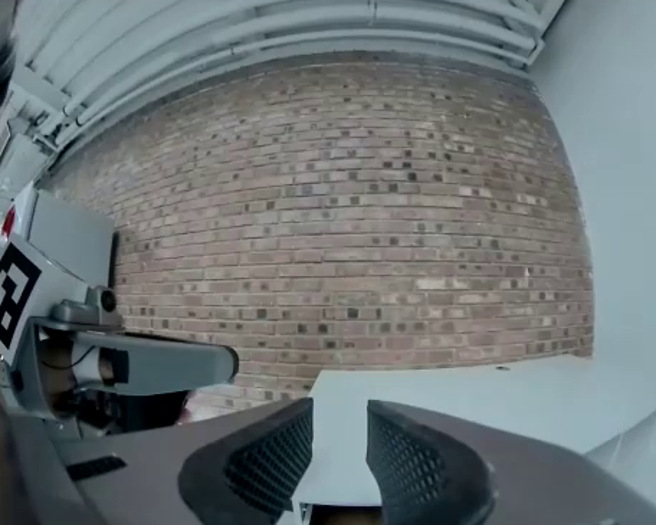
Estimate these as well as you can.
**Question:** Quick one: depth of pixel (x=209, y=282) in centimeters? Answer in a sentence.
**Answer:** Its depth is about 92.4 centimeters.

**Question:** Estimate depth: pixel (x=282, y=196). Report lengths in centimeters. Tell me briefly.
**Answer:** 95.0 centimeters.

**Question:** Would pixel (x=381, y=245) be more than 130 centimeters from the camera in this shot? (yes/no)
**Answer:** No.

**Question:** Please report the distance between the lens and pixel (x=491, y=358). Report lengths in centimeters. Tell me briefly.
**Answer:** 71.2 centimeters from the camera.

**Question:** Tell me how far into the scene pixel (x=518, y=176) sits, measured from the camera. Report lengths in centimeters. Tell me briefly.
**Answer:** Around 84.1 centimeters.

